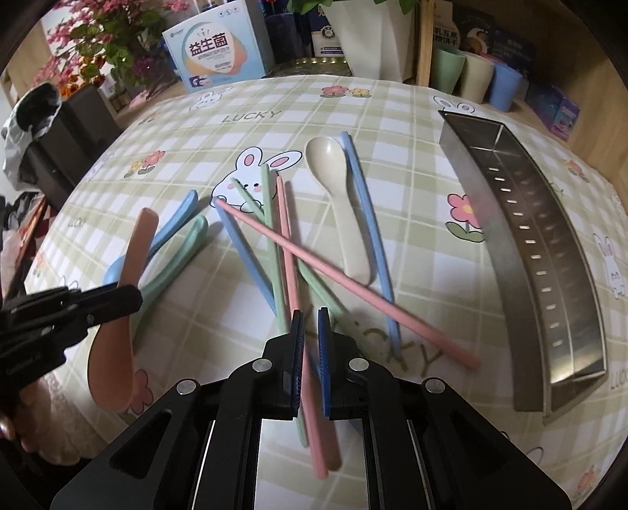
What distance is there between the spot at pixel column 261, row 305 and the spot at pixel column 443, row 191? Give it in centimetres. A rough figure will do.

Straight line: 18 centimetres.

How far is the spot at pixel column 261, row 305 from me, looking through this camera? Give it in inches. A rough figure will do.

The camera is 6 inches from the spot at pixel column 261, row 305.

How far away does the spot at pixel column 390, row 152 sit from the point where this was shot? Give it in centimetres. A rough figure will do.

About 22 centimetres from the camera.

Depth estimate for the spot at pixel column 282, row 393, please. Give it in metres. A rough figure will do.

About 0.07 metres.

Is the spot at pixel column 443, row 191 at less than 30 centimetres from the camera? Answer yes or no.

yes

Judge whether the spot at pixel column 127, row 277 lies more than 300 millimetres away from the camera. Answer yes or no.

no

